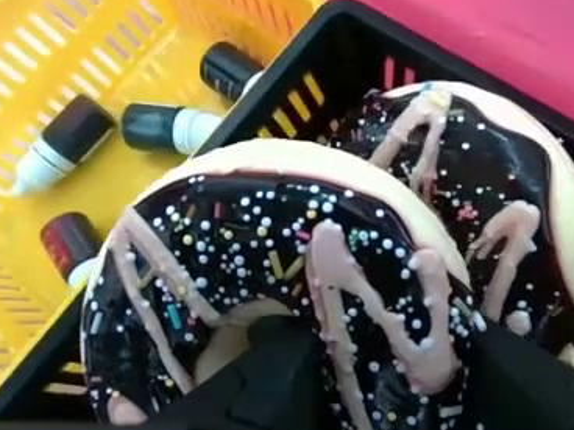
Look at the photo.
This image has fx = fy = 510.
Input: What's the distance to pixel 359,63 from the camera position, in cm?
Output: 15.2
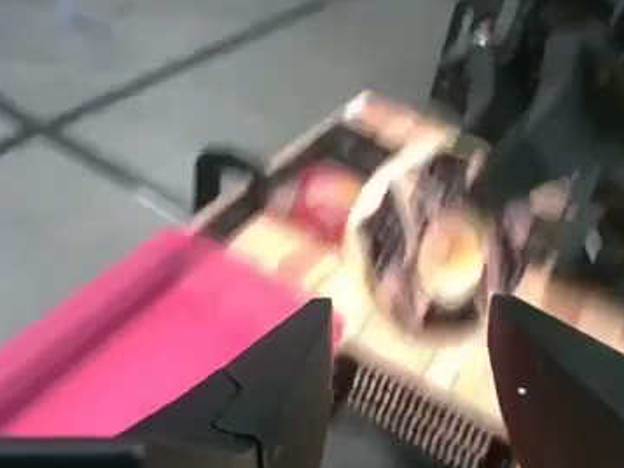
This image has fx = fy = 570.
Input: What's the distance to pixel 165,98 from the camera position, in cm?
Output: 248.4
